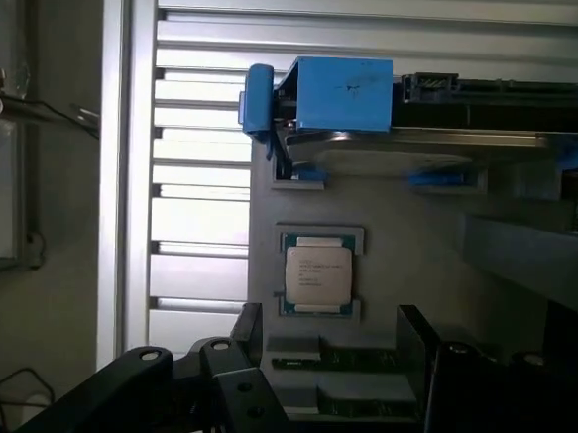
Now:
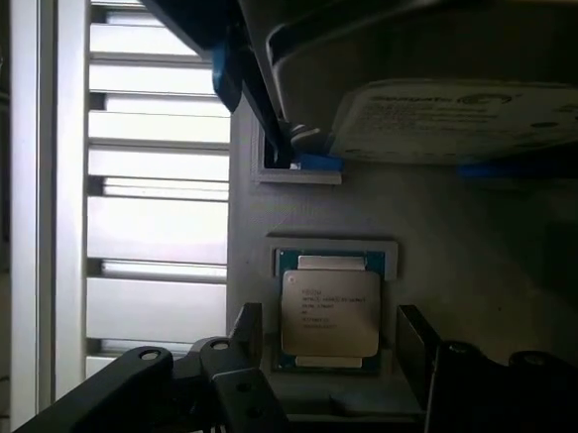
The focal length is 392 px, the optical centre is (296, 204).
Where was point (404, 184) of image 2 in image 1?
[369, 189]
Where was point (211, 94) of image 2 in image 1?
[237, 128]
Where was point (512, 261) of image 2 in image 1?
[443, 241]
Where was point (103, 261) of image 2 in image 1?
[160, 243]
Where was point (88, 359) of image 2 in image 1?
[151, 312]
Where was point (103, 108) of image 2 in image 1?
[161, 137]
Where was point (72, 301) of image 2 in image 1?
[140, 271]
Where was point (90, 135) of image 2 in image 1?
[154, 155]
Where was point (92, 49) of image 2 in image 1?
[156, 97]
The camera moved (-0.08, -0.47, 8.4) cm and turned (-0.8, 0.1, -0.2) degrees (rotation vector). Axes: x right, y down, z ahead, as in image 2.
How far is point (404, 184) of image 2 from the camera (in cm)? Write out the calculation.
In image 1: (369, 189)
Lens distortion: small
Corrected for the turn = (369, 189) rotated by (0.8, -0.1, 0.2) degrees = (368, 184)
Shift in x = 368 - 404 = -36 px
Pixels from centre = 368 - 296 = 72 px
Depth = (focal length * move right - pixels from centre * move ahead) / shift = (392 * (-0.08) - 72 * 8.4) / (-36) = (-31.36 - 604.8) / (-36) = -636.16 / (-36) = 17.7 cm
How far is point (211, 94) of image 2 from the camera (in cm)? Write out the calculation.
In image 1: (237, 128)
Lens distortion: small
Corrected for the turn = (237, 128) rotated by (0.8, -0.1, 0.2) degrees = (236, 122)
Shift in y = 122 - 94 = 28 px
Pixels from centre = 122 - 204 = -82 px
Depth = (focal length * move down - pixels from centre * move ahead) / shift = (392 * (-0.47) - (-82) * 8.4) / 28 = (-184.24 - (-688.8)) / 28 = 504.56 / 28 = 18.0 cm
